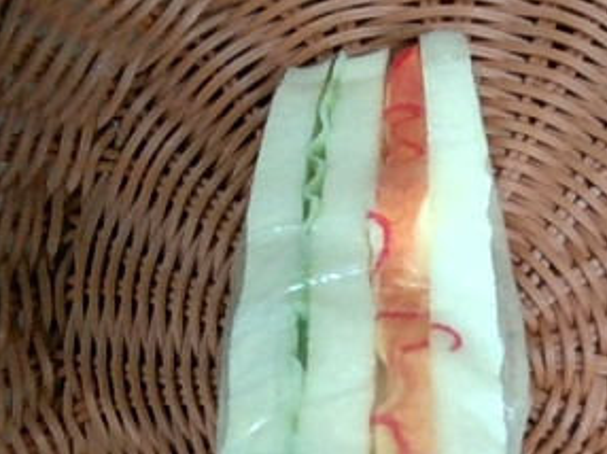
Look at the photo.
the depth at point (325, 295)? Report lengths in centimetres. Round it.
15
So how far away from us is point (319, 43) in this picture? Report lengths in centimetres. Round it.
22
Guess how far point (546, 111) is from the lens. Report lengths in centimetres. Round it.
21
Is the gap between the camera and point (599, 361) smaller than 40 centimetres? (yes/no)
yes
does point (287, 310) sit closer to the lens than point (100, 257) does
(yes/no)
yes
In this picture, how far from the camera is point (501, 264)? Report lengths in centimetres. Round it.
16
